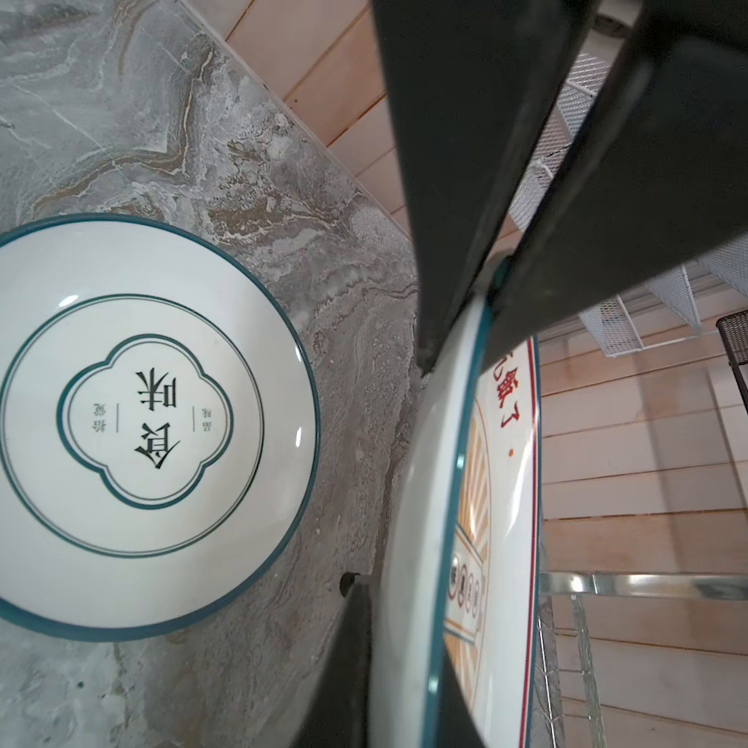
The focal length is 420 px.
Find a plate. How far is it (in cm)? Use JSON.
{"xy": [103, 419], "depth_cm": 21.1}
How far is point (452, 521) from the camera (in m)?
0.063
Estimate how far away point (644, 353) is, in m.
0.630
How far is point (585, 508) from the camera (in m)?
0.598
